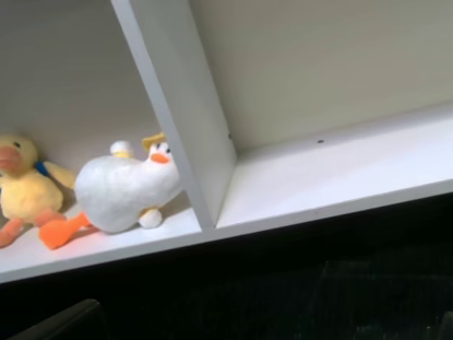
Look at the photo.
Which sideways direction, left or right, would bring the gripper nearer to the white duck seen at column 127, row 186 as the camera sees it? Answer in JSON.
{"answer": "left"}
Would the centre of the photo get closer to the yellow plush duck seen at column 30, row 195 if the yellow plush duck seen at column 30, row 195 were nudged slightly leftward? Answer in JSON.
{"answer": "no"}
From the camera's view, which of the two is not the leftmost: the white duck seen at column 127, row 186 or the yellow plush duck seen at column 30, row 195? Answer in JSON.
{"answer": "the white duck"}
